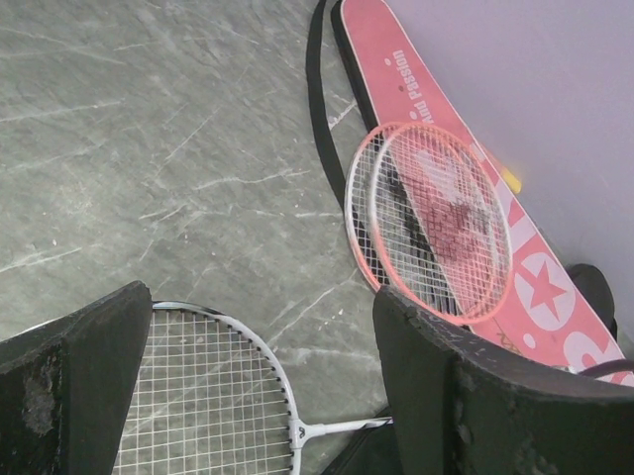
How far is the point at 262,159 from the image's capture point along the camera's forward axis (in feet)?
1.351

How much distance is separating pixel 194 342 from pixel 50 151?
0.584ft

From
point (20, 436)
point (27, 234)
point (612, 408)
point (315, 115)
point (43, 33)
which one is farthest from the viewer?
point (315, 115)

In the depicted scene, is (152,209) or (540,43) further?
(540,43)

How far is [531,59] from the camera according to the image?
21.96 inches

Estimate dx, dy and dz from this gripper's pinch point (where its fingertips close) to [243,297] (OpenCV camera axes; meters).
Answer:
(-0.043, 0.032, 0.208)

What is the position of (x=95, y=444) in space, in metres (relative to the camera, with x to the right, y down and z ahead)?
(-0.054, 0.051, 0.099)

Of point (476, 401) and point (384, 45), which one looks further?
point (384, 45)

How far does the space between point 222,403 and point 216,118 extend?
0.824ft

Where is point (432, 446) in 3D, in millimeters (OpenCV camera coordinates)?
(25, 45, 94)

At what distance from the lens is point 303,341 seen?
1.241 feet

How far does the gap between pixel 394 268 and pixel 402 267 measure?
0.013m

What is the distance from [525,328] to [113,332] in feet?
1.657

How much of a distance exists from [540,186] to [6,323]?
2.235 feet

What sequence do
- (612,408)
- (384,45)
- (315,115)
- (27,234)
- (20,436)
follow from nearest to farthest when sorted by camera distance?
(612,408) → (20,436) → (27,234) → (315,115) → (384,45)

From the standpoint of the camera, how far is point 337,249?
43.4 centimetres

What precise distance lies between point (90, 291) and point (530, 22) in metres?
0.563

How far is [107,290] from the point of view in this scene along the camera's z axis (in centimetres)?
29.3

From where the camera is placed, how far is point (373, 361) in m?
0.419

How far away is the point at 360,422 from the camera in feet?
1.222

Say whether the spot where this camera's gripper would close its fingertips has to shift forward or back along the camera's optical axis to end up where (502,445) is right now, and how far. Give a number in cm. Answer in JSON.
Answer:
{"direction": "back", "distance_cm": 8.2}

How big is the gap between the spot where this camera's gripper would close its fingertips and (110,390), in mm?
57

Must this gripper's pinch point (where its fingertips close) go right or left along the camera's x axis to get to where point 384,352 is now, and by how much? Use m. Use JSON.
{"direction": "right", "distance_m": 0.040}

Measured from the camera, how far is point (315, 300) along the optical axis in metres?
0.399

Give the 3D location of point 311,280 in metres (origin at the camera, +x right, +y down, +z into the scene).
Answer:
(-0.006, 0.040, 0.403)

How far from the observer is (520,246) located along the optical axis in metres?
0.559

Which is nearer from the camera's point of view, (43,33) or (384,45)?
(43,33)
